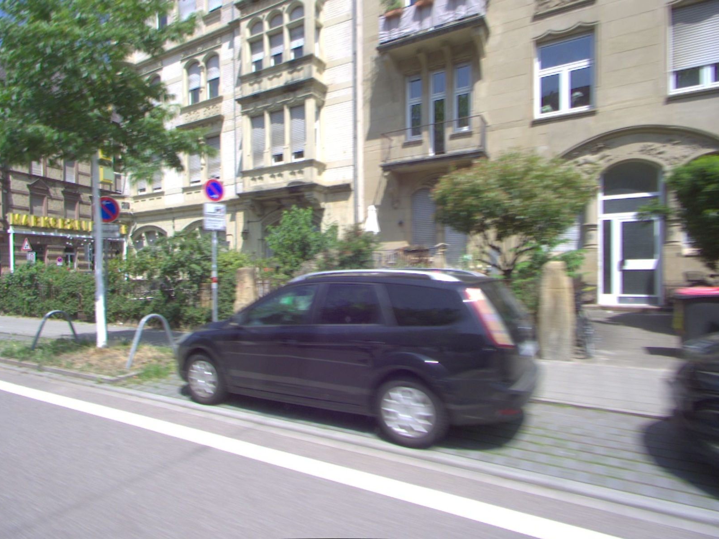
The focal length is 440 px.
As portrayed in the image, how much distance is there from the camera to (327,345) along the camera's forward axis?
14.0 feet

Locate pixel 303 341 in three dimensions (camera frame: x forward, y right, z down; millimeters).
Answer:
(4365, -565, 686)

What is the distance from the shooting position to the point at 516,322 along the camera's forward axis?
156 inches

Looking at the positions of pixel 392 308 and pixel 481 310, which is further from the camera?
pixel 392 308

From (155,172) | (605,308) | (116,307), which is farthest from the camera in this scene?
(116,307)

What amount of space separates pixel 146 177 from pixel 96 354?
3163 mm

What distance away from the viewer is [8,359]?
7692 mm

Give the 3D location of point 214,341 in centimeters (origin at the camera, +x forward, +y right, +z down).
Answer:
(504, -169, 80)

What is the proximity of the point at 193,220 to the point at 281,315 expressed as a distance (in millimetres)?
16609

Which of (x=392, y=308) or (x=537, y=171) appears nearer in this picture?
(x=392, y=308)

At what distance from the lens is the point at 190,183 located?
791 inches

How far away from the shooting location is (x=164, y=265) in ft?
39.0

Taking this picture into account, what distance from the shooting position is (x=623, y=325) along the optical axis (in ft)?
32.5

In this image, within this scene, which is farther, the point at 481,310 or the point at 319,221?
the point at 319,221

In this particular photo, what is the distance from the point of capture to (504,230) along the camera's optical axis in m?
8.43

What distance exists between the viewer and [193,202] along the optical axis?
19722 millimetres

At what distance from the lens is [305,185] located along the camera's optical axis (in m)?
15.5

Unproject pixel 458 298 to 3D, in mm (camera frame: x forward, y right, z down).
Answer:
(3853, 846, 240)

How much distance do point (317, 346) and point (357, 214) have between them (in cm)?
1171

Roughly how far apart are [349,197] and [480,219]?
27.5 ft

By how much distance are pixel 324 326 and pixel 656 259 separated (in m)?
11.1

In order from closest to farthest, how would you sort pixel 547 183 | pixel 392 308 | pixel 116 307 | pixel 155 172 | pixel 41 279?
pixel 392 308 < pixel 155 172 < pixel 547 183 < pixel 116 307 < pixel 41 279

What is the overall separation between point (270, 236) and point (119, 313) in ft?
22.0
